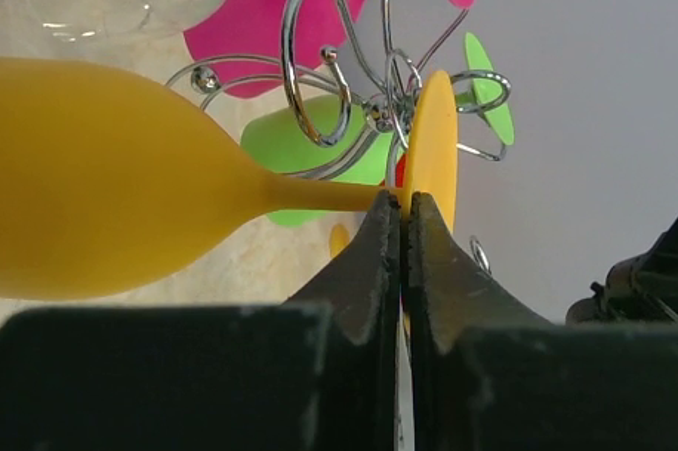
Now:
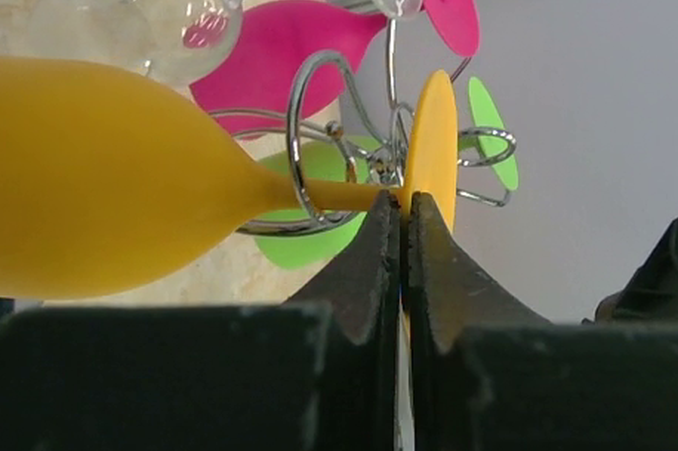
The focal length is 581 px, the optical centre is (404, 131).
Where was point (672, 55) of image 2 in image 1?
[673, 28]
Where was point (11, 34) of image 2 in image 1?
out of view
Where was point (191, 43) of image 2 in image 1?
out of view
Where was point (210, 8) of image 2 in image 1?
out of view
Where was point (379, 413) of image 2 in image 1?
on the gripper
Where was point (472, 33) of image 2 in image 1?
out of view
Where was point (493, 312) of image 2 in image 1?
on the gripper
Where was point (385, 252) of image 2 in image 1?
on the gripper
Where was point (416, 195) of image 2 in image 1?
on the gripper
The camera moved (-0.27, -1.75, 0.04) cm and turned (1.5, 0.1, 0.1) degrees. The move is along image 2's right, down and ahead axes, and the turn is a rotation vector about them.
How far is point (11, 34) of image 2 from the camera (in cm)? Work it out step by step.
Match in image 1: out of view, so can't triangulate
Estimated depth ≈ 43.6 cm
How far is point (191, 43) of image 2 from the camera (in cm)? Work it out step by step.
Match in image 1: out of view, so can't triangulate
Estimated depth ≈ 25.5 cm
